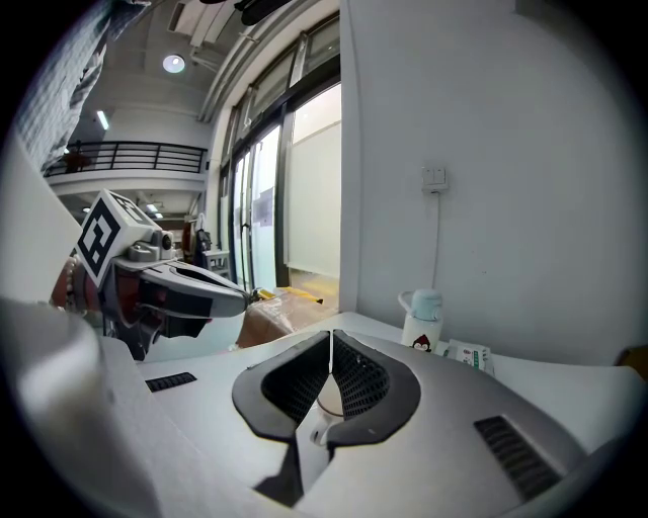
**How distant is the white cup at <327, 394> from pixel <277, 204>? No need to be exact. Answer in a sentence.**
As the crow flies, pixel <277, 204> to the white cup at <327, 394> is 148 centimetres.

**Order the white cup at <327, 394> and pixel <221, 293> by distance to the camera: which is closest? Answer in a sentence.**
Between the white cup at <327, 394> and pixel <221, 293>, the one that comes first in depth is pixel <221, 293>.

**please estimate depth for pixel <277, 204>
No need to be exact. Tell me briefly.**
The z-distance from the camera to pixel <277, 204> is 139 centimetres.

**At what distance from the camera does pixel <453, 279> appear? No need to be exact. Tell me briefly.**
Measured from the camera, pixel <453, 279> is 41 centimetres away.

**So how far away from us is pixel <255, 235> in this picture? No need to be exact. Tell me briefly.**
Along the camera's viewing axis, pixel <255, 235> is 180 centimetres out.

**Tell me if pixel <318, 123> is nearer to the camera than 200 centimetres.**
yes

